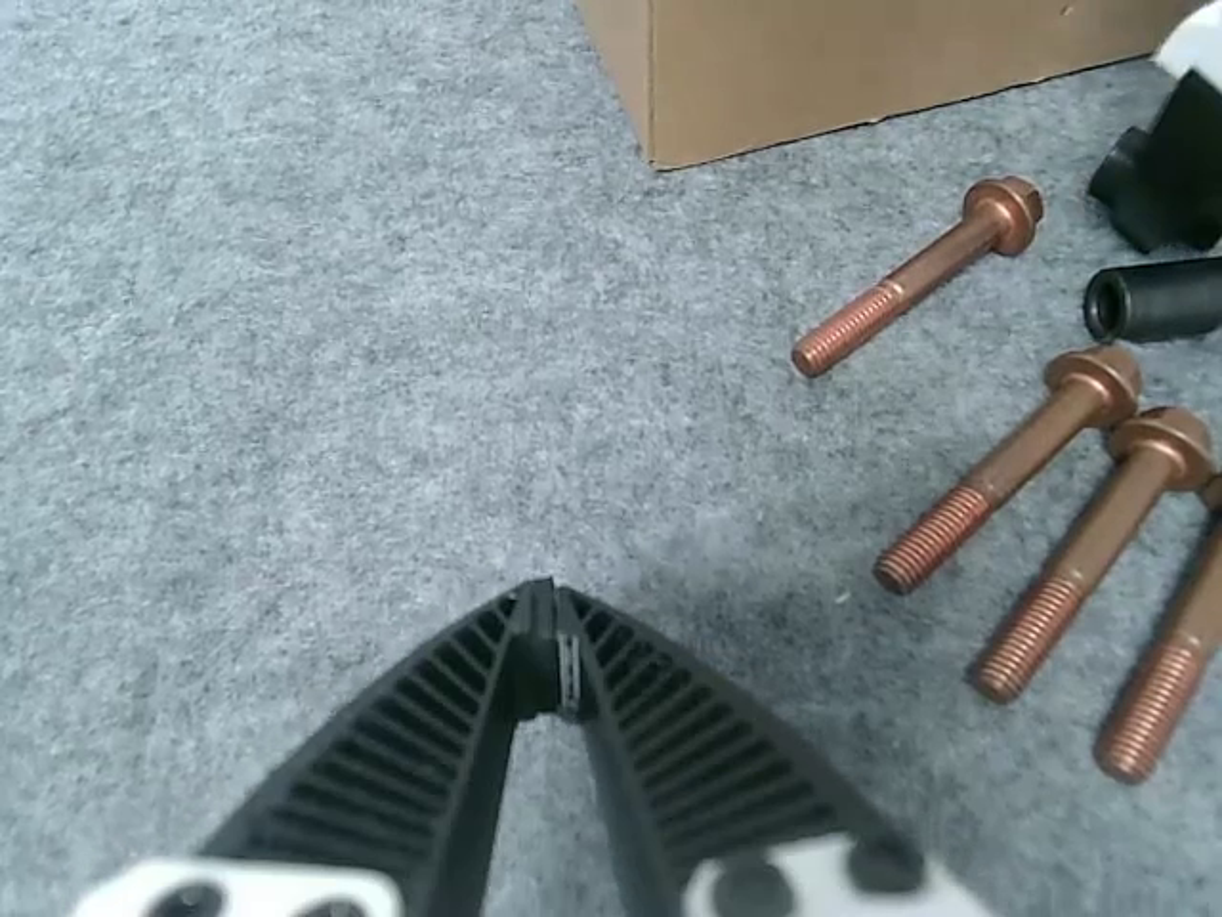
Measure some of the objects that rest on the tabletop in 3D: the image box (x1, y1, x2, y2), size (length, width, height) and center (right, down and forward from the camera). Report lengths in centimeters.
copper bolt: [974, 409, 1214, 703], [7.3, 1.9, 1.7], [9.6, 1.9, 17.7] cm
copper bolt: [874, 346, 1142, 594], [7.3, 1.8, 1.7], [8.5, 0.4, 18.6] cm
copper bolt: [792, 178, 1044, 378], [7.3, 1.7, 1.8], [7.3, -4.4, 21.2] cm

